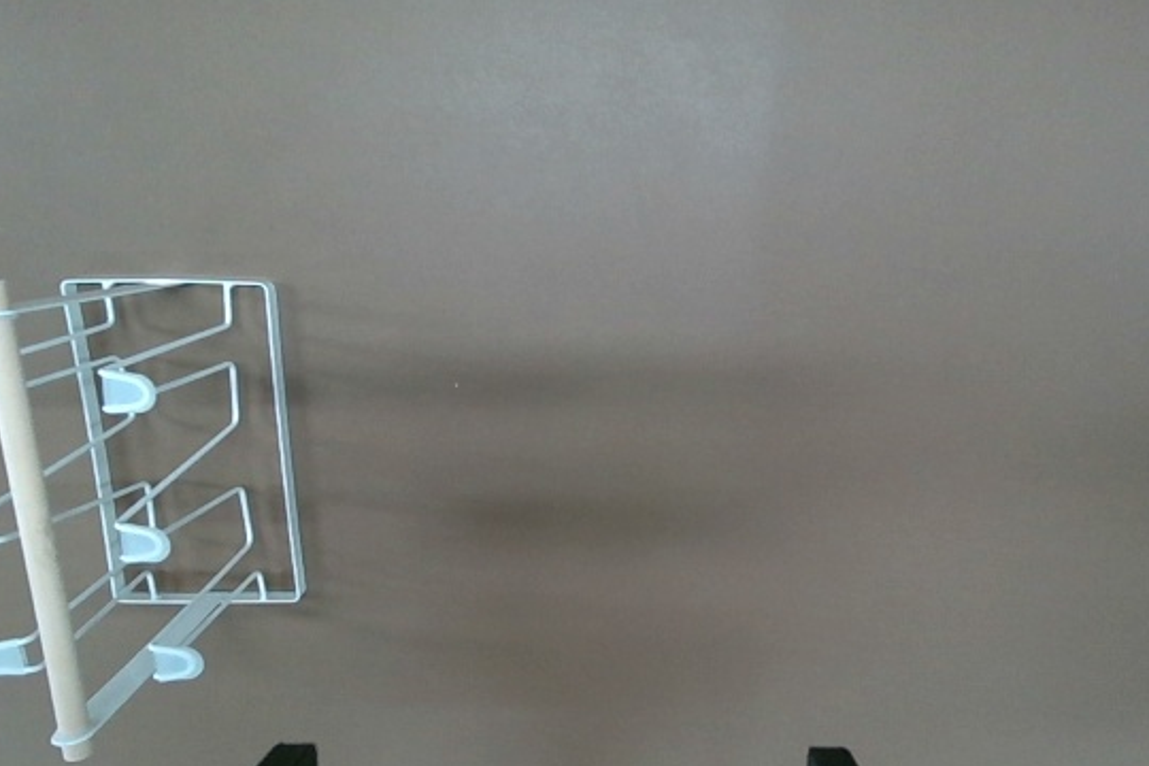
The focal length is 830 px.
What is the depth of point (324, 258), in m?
0.53
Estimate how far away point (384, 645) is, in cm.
61.2
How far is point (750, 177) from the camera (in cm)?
51.9
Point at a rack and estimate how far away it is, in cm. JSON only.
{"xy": [209, 550], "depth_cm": 58.5}
